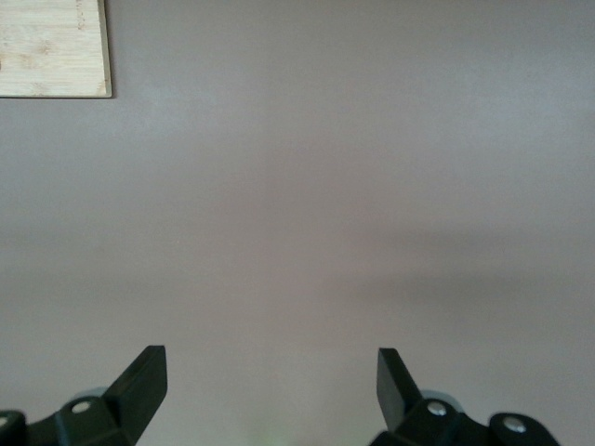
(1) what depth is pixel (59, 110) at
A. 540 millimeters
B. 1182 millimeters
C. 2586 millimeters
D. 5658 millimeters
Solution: A
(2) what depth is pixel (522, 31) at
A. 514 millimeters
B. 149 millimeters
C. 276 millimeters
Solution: A
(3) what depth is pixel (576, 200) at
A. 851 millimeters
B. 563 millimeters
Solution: B
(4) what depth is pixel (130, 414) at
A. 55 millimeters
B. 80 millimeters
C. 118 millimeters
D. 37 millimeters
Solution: C
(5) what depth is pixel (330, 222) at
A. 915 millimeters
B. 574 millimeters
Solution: B
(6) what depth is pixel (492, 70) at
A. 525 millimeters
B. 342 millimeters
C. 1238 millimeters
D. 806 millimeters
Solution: A
